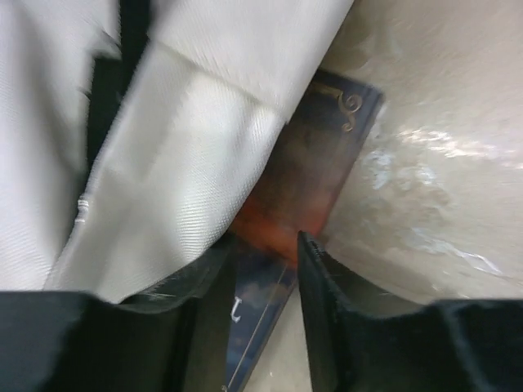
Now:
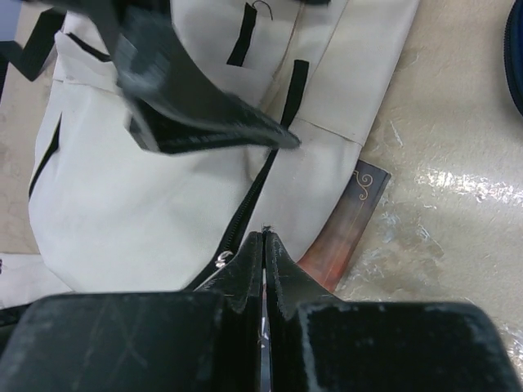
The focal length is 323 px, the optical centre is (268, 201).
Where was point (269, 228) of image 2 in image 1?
moved
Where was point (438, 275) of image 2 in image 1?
[443, 228]
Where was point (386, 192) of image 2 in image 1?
[378, 122]
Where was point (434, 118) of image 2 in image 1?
[444, 17]
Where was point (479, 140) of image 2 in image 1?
[507, 43]
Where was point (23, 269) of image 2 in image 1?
out of view
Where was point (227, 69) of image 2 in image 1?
out of view
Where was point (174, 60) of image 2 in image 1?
moved
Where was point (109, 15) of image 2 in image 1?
moved
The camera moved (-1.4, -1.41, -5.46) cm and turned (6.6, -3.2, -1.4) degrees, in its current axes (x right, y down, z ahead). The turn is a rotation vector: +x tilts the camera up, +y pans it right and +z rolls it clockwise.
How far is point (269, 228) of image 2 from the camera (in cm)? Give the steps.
Same point in image 1: it moved, so can't triangulate
Estimated depth ≈ 19.5 cm
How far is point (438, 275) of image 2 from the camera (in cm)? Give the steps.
Same point in image 1: (443, 228)
Lens distortion: small
Without the rotation = (443, 228) rotated by (-6.6, 3.2, 1.4) degrees = (469, 272)
Parallax in x = 469 - 438 = 31 px
Pixels from centre = 469 - 268 = 201 px
Depth = (focal length * move right - pixels from centre * move ahead) / parallax = (323 * (-1.4) - 201 * (-5.46)) / 31 = (-452.2 - (-1097.46)) / 31 = 645.26 / 31 = 20.8 cm
